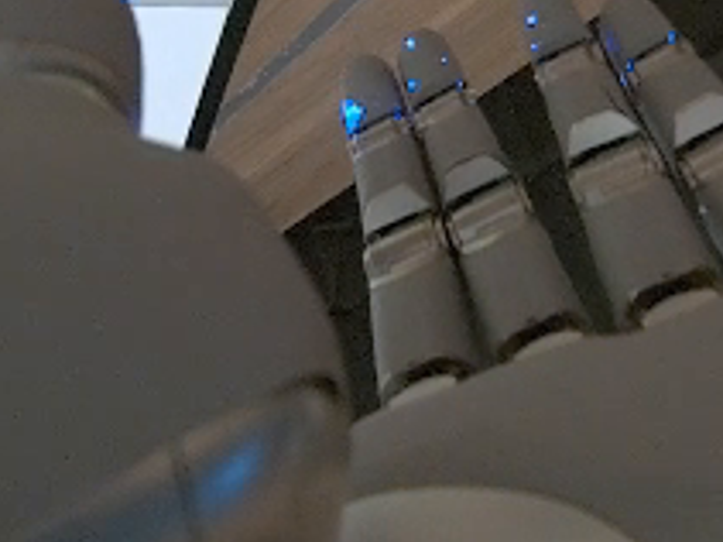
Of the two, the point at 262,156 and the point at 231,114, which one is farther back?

That's the point at 262,156.

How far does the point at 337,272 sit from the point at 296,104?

That's roughly 335mm.

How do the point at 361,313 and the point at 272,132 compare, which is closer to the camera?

The nearer one is the point at 272,132.

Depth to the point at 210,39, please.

345mm from the camera.

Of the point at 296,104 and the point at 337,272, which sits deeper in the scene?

The point at 337,272, by depth.

